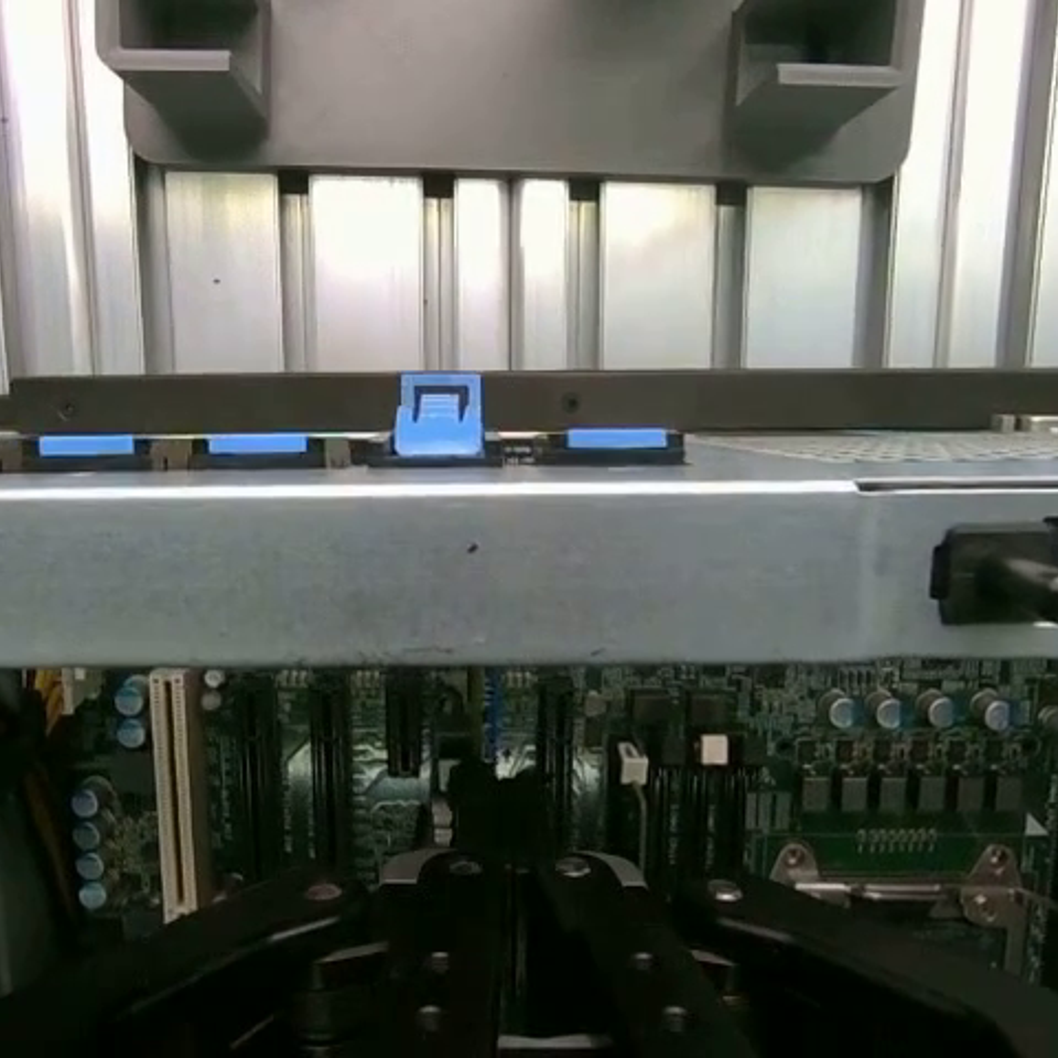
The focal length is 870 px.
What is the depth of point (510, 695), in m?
0.235
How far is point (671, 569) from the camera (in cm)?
7.8
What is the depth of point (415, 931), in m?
0.094
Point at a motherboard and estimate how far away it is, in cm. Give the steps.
Pixel: (887, 787)
Edges: (70, 806), (1057, 819)
Span in pixels = sqrt((1057 - 70)^2 + (819 - 806)^2) = 987 px
Actual span: about 27.3 cm
Distance = focal length * actual span / span in pixels = 870 * 27.3 / 987 = 24.1 cm
